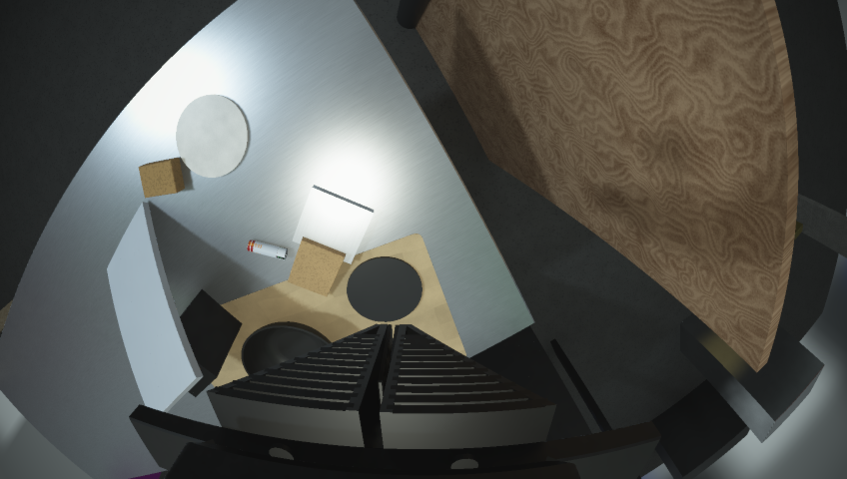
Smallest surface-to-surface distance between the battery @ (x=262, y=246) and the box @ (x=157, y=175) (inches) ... 4.3 inches
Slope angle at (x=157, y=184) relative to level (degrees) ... 0°
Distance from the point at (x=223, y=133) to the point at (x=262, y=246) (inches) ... 5.7 inches
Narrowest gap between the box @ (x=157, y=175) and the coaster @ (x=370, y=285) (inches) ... 9.6 inches
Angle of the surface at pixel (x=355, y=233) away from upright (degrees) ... 90°
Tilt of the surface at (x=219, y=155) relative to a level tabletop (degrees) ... 0°
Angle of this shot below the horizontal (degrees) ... 66°
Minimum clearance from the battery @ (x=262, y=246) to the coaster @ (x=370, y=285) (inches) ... 3.3 inches
